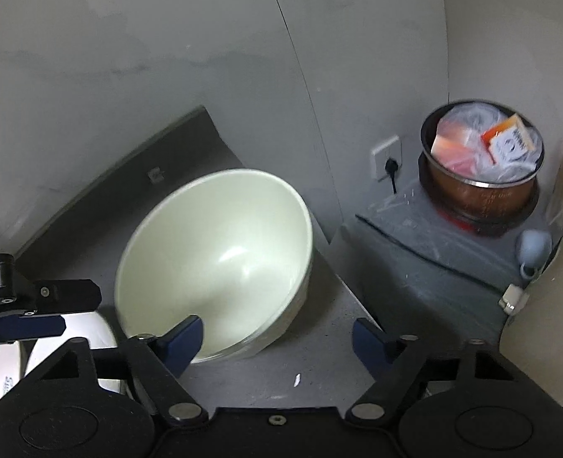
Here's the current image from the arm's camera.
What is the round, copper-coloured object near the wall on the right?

It is a pot with plastic packaging inside it.

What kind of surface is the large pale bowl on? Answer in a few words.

A dark grey surface

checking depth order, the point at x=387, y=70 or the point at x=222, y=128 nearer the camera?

point at x=222, y=128

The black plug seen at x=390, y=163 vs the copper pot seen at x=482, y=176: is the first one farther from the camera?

yep

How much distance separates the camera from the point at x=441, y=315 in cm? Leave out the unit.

40.7

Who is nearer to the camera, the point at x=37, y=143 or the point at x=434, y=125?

point at x=37, y=143

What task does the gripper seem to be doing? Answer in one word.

Grasping

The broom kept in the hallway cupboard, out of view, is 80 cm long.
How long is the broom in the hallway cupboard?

The broom is 80 cm long.

